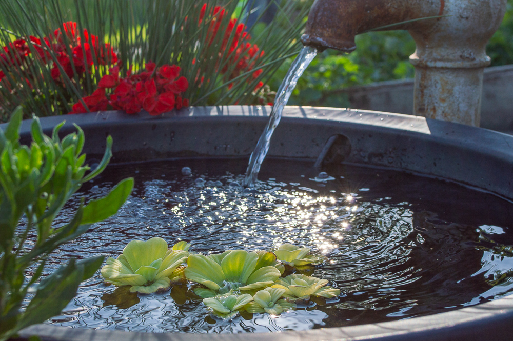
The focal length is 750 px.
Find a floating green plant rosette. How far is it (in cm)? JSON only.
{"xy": [231, 271], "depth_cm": 78.5}
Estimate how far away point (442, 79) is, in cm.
112.5
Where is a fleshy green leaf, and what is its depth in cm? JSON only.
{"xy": [107, 203], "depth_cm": 58.2}
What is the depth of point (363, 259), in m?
0.846
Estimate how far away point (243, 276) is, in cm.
77.7
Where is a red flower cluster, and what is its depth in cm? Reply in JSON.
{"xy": [138, 92], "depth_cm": 119.0}
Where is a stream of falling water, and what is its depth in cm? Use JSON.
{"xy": [278, 112], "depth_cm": 110.6}
